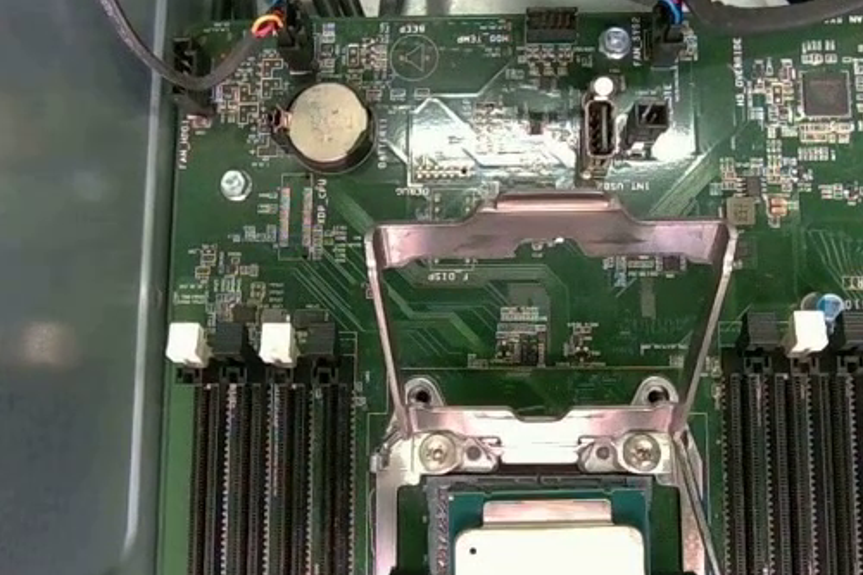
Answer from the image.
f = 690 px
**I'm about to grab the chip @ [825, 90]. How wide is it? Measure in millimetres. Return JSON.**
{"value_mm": 12}

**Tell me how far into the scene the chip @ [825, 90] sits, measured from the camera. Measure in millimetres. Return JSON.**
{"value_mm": 168}

